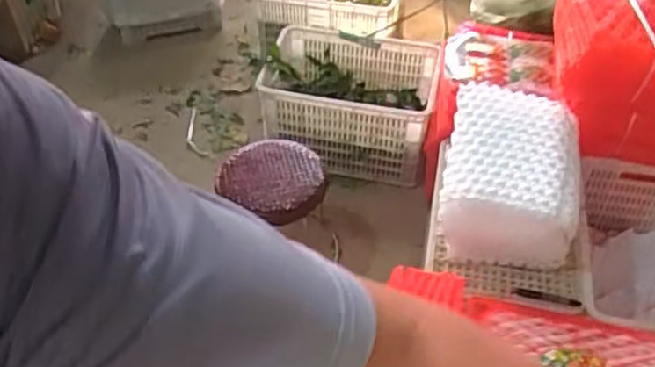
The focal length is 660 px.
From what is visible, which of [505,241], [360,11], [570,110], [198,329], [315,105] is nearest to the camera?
[198,329]

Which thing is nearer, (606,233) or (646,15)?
(646,15)

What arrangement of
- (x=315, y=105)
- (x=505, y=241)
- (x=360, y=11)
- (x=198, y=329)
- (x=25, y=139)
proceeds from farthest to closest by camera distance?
(x=360, y=11), (x=315, y=105), (x=505, y=241), (x=198, y=329), (x=25, y=139)

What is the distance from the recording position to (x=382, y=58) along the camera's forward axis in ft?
6.146

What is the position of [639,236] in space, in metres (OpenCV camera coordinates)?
(0.847, 0.145, 1.797)

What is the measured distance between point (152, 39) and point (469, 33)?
1063 millimetres

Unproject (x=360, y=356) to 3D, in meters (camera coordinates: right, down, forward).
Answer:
(0.014, 0.071, 0.268)

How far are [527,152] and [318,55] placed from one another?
77.7 cm

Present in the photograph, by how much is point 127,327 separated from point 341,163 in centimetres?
172.7

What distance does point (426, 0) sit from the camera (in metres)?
2.315

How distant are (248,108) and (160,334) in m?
1.903

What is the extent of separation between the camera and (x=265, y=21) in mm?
2057

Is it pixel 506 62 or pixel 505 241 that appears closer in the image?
pixel 505 241

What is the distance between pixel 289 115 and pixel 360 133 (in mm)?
202

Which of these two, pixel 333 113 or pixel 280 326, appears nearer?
pixel 280 326

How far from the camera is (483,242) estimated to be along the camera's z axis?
1.409 meters

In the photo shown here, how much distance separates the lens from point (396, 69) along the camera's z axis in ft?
6.258

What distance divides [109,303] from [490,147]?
1270 mm

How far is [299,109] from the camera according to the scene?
5.718 ft

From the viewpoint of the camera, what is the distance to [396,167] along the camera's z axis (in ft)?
6.218

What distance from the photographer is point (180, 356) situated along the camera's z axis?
0.220 metres

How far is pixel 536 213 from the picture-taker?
52.08 inches

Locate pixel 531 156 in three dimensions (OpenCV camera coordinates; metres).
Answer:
(0.429, -0.056, 1.391)
